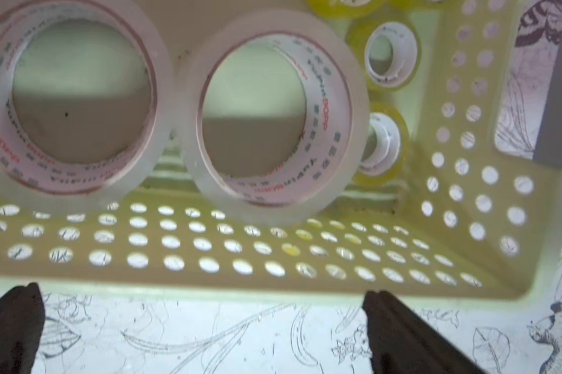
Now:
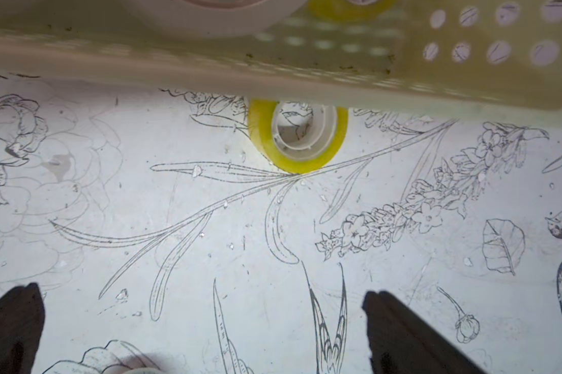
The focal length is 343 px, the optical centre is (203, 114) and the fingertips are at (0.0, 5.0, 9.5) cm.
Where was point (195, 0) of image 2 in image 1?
[259, 203]
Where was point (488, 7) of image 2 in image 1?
[470, 194]
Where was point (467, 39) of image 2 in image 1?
[454, 209]
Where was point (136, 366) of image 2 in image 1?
out of view
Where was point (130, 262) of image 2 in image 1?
[181, 365]
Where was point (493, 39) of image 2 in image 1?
[473, 219]
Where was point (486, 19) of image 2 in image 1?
[469, 202]
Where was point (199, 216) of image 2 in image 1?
[238, 327]
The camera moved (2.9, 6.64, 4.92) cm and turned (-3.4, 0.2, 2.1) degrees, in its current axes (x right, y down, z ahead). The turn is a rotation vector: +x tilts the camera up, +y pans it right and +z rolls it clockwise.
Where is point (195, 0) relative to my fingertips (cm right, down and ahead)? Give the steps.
Match in image 1: (259, 203)
Lens distortion: small, but non-square pixels can throw off triangulation
Estimated depth ≈ 11.9 cm
Right of the camera ≈ -0.3 cm
Down from the camera ≈ -3.7 cm
Offset = (right, down, depth) − fingertips = (-0.3, -3.7, 11.9) − (0.0, 5.0, 9.5) = (-0.3, -8.7, 2.4) cm
Between the fingers? no
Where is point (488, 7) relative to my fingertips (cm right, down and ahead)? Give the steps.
Match in image 1: (470, 194)
Lens distortion: small, but non-square pixels can throw off triangulation
Estimated depth ≈ 13.9 cm
Right of the camera ≈ 11.6 cm
Down from the camera ≈ -4.1 cm
Offset = (right, down, depth) − fingertips = (11.6, -4.1, 13.9) − (0.0, 5.0, 9.5) = (11.6, -9.1, 4.4) cm
Between the fingers? no
